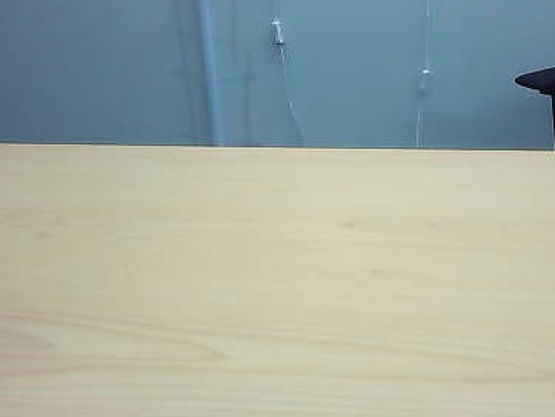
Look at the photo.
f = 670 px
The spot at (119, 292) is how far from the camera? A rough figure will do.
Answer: The spot at (119, 292) sits about 0.49 metres away.
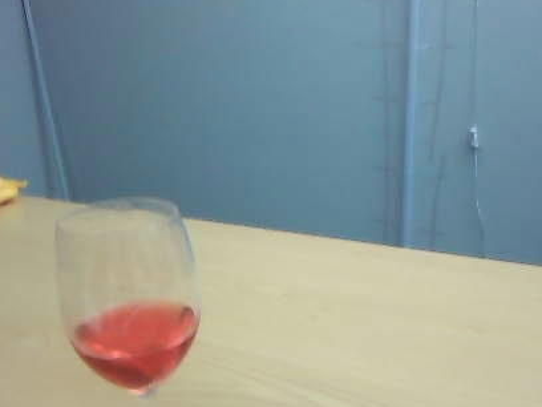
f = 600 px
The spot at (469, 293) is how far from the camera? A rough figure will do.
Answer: The spot at (469, 293) sits about 0.66 metres away.
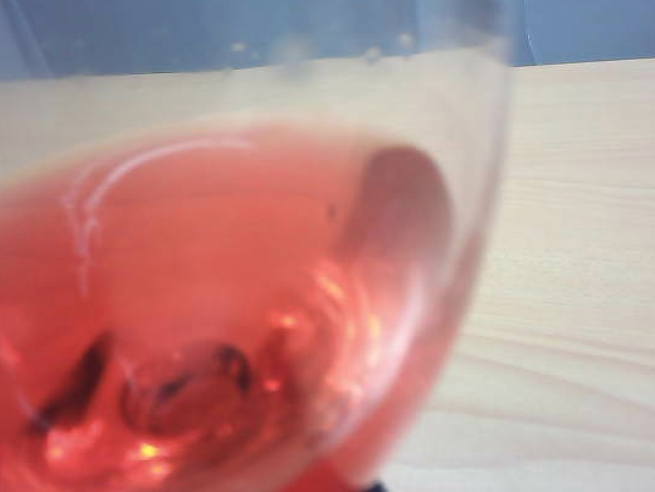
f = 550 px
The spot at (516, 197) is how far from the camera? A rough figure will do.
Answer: The spot at (516, 197) sits about 0.30 metres away.
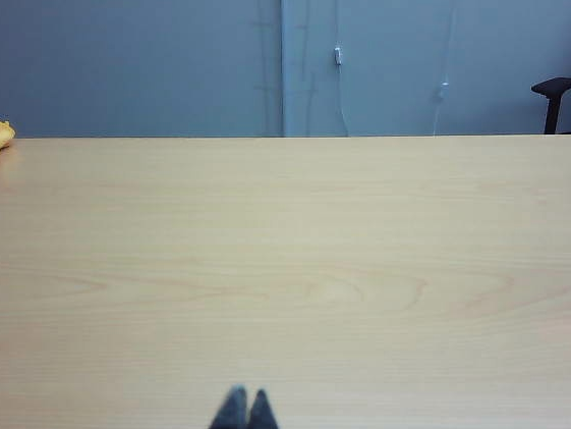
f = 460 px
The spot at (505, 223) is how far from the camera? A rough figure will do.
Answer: The spot at (505, 223) sits about 0.46 metres away.
